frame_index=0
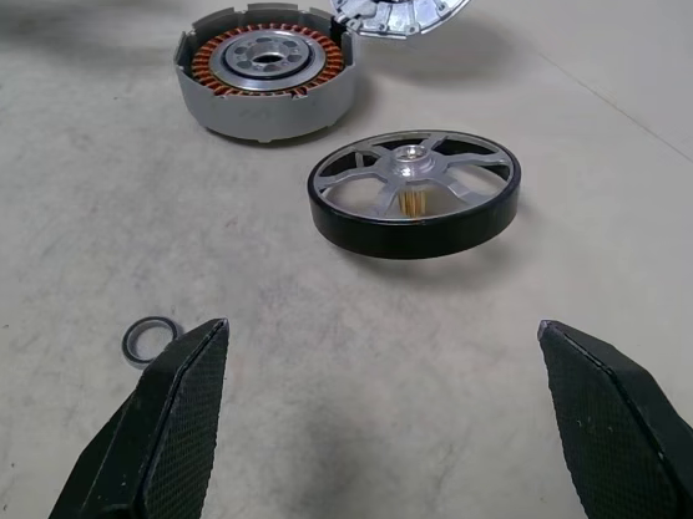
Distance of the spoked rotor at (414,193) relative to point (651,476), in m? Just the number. 0.126
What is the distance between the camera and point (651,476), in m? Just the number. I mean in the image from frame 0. 0.067
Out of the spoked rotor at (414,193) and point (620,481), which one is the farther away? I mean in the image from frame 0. spoked rotor at (414,193)
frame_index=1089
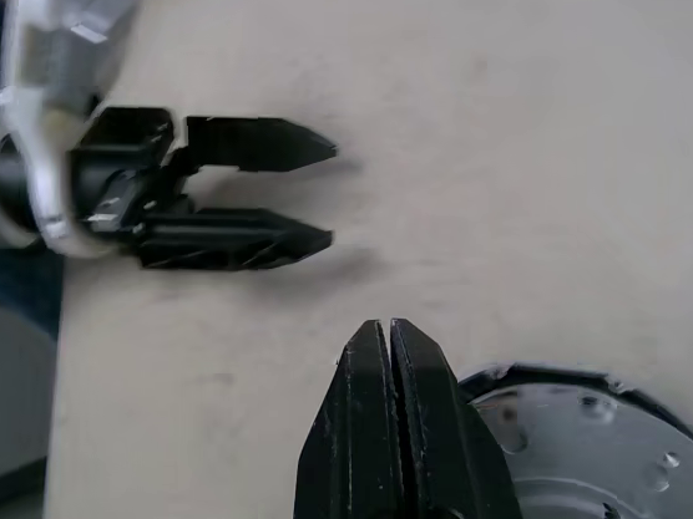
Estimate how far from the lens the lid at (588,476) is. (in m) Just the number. 0.122
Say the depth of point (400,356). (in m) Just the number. 0.082
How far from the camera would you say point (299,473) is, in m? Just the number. 0.067
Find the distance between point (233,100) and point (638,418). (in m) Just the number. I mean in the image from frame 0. 0.190
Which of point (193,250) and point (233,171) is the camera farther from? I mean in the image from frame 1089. point (233,171)
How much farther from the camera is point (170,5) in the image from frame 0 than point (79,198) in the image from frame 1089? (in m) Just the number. 0.122
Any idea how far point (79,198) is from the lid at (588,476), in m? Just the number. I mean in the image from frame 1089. 0.193
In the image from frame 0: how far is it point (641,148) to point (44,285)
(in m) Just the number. 0.258
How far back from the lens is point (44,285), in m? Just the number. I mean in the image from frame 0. 0.173
